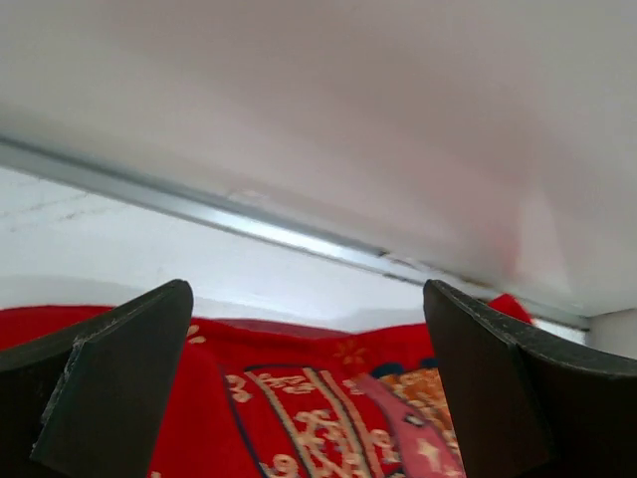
Is distance camera to the spot at (521, 269) smaller than 30cm? Yes or no? No.
How far is the spot at (392, 39) from the spot at (447, 276) (centimeters)? About 46.8cm.
Distance, the spot at (44, 448) to the spot at (45, 436) (centimeters)? About 0.2cm.
how far away is the spot at (447, 276) from the camera in this shot
Measure in centimeters. About 63.6cm.
quick q: the spot at (392, 39) under 10cm from the cam? Yes or no? No.
How much more distant from the viewpoint is the spot at (210, 57) than the spot at (45, 436) (centimeters)? About 18.6cm.
What's the camera depth reading for the spot at (431, 168) (centimeters)? About 36.5cm.
From where this photo was taken, how far away is the spot at (44, 448) (centimeters)? About 7.2cm.
